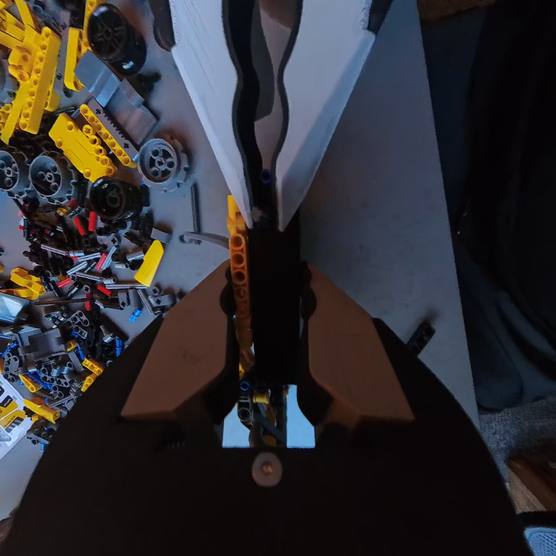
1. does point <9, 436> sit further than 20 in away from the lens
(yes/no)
No
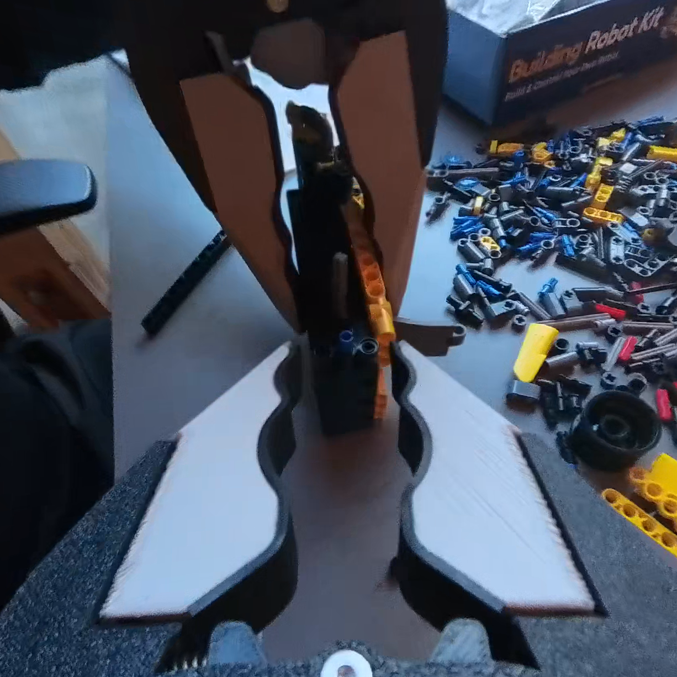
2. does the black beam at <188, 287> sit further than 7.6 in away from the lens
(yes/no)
Yes
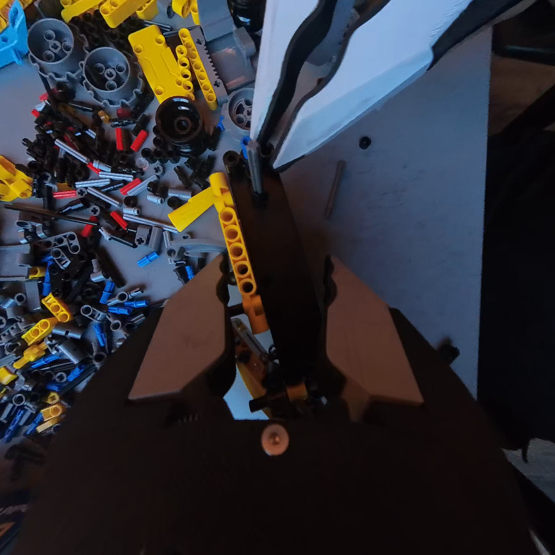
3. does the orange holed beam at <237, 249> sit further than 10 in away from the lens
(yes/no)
No
